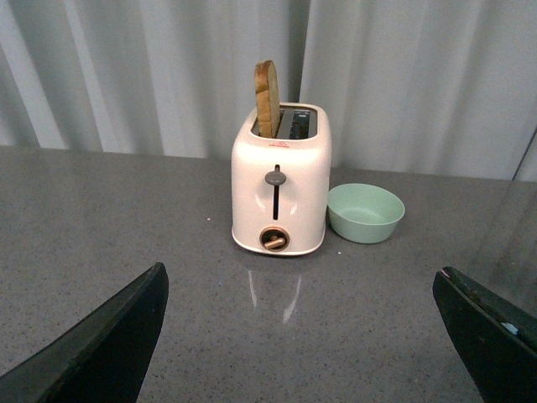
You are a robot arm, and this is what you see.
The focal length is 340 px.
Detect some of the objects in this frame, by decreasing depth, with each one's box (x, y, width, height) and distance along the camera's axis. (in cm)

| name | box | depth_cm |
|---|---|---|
| green bowl | [328, 184, 77, 59] | 57.2 |
| bread slice | [254, 60, 26, 79] | 41.8 |
| white toaster | [232, 103, 99, 152] | 39.8 |

